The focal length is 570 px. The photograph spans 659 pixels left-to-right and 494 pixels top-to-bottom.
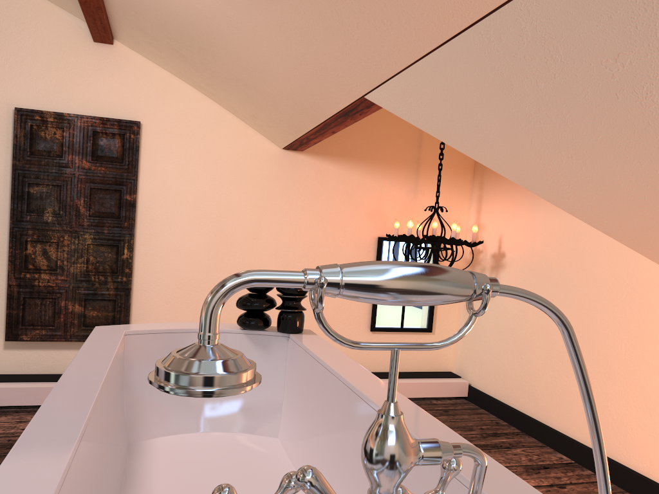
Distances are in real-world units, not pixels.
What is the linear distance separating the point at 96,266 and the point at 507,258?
7.94 ft

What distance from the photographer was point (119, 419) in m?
1.81

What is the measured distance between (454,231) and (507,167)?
1660 mm

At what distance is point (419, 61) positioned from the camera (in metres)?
1.66

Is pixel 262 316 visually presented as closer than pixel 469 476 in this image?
No

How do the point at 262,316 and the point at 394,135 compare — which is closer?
the point at 262,316

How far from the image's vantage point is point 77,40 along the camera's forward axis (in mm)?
3217

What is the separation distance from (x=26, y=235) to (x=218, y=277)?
3.54 feet

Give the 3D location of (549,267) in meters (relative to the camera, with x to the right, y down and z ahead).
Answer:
(1.20, -0.01, 3.10)

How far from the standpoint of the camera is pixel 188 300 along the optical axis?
3.47 metres

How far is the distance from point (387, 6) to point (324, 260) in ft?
7.43

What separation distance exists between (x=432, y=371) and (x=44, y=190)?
2696 millimetres

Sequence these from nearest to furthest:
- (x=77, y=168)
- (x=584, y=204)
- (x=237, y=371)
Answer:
(x=237, y=371) → (x=584, y=204) → (x=77, y=168)

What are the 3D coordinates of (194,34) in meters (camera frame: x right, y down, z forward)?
(-0.60, -1.05, 2.54)

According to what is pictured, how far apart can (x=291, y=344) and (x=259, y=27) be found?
1.18m

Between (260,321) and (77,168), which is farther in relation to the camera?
(77,168)

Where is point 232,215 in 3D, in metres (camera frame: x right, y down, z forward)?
(-0.60, -0.34, 3.50)

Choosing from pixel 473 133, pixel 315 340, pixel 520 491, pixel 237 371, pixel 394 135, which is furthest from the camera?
pixel 394 135

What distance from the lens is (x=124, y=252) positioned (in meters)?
3.28

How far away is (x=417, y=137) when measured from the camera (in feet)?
12.5

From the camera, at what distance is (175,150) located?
338 centimetres

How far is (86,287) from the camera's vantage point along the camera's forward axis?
3.24 metres

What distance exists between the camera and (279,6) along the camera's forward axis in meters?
1.87
